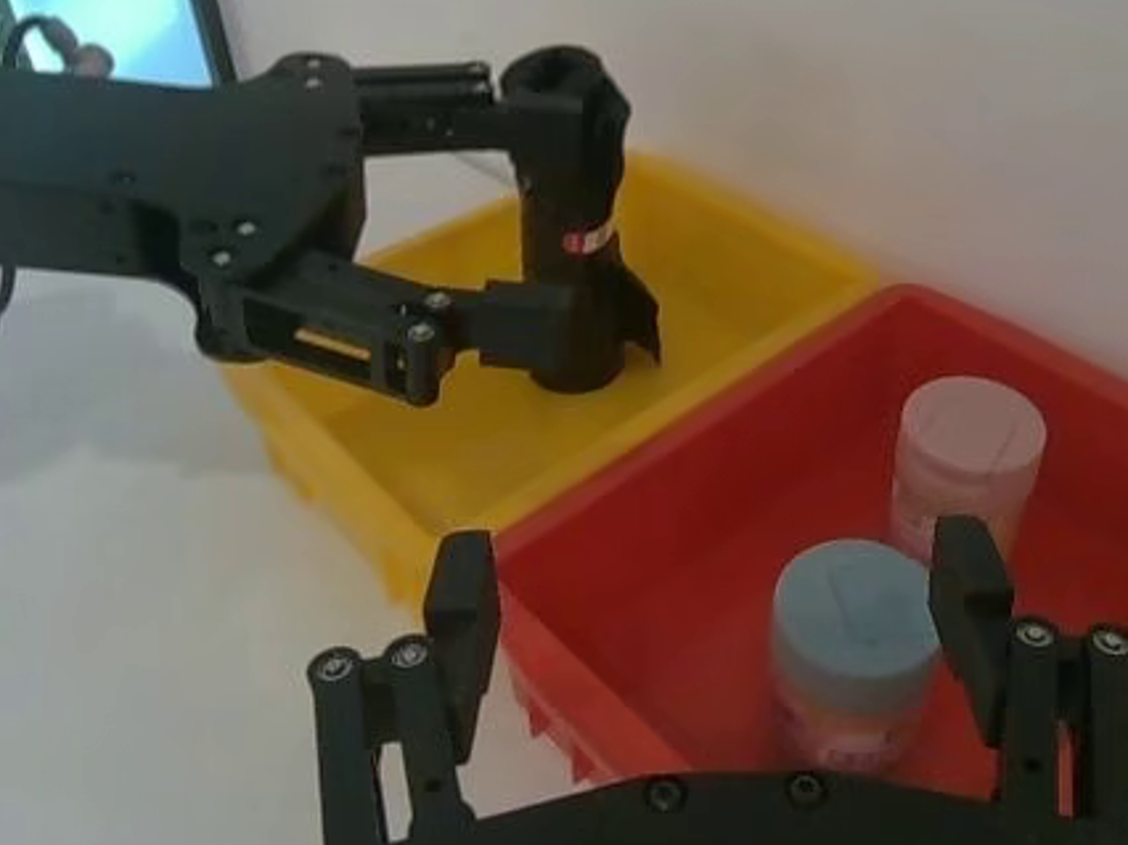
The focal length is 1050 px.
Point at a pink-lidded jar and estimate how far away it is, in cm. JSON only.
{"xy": [970, 438], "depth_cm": 36.0}
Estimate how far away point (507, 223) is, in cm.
51.3
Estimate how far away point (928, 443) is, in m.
0.36
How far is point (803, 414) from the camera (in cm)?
42.9
